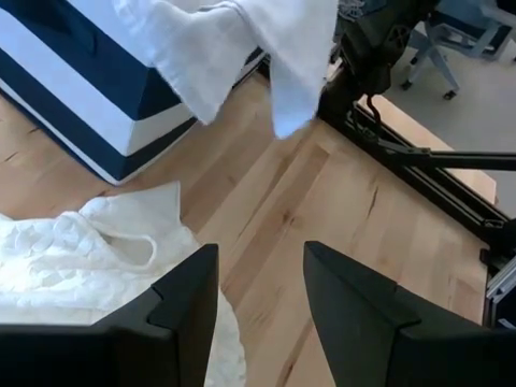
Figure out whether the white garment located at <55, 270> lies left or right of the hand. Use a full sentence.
With the gripper as reference, the white garment located at <55, 270> sits to the left.

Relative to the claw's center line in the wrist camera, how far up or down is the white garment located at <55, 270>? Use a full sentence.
On the wrist cam picture, the white garment located at <55, 270> is away from where the fingers aim, vertically, by 9.2 cm down.

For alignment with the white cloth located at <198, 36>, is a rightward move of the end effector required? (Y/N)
N.

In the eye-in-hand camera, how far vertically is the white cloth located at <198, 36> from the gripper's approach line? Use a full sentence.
In the gripper frame, the vertical correction needed to align with the white cloth located at <198, 36> is 7.5 cm up.

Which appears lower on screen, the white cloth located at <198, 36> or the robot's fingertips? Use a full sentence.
The robot's fingertips are lower in the 2D image.

